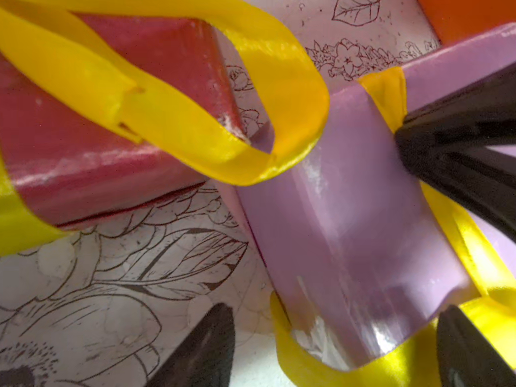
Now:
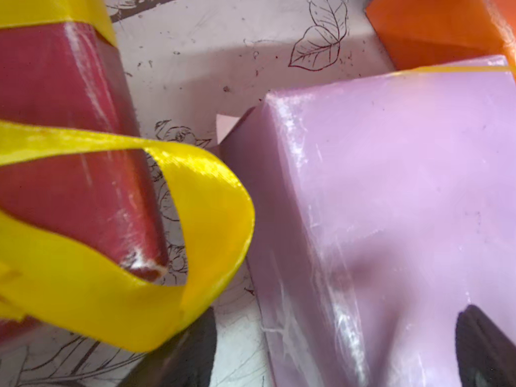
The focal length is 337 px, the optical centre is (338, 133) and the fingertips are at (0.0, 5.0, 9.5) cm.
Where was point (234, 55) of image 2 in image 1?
[281, 5]
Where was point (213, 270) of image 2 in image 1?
[297, 135]
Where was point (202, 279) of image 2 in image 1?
[289, 140]
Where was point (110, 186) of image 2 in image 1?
[201, 59]
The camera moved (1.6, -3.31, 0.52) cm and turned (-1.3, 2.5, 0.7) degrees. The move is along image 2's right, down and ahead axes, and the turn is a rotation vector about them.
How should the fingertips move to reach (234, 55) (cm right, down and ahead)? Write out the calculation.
Match in image 1: (281, 5)
Lens distortion: small
With the camera's turn undone = (281, 5) rotated by (1.3, -2.5, -0.7) degrees = (264, -4)
Parallax in y = -4 - 55 = -59 px
Pixels from centre = -4 - 133 = -137 px
Depth = (focal length × move down - pixels from centre × move ahead) / parallax = (337 × (-3.31) - (-137) × 0.52) / (-59) = (-1115.47 - (-71.24)) / (-59) = -1044.23 / (-59) = 17.7 cm
Right of the camera ≈ -5.5 cm
Down from the camera ≈ -3.9 cm
From the fingertips = (right, down, depth) - fingertips = (-5.5, -3.9, 17.7) - (0.0, 5.0, 9.5) = (-5.5, -8.9, 8.2) cm
Between the fingers? no
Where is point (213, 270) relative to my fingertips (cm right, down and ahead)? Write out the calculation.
Match in image 1: (297, 135)
Lens distortion: small
With the camera's turn undone = (297, 135) rotated by (1.3, -2.5, -0.7) degrees = (282, 128)
Parallax in y = 128 - 270 = -142 px
Pixels from centre = 128 - 133 = -5 px
Depth = (focal length × move down - pixels from centre × move ahead) / parallax = (337 × (-3.31) - (-5) × 0.52) / (-142) = (-1115.47 - (-2.6)) / (-142) = -1112.87 / (-142) = 7.8 cm
Right of the camera ≈ -2.9 cm
Down from the camera ≈ 3.0 cm
From the fingertips = (right, down, depth) - fingertips = (-2.9, 3.0, 7.8) - (0.0, 5.0, 9.5) = (-2.9, -2.0, -1.7) cm
Between the fingers? no
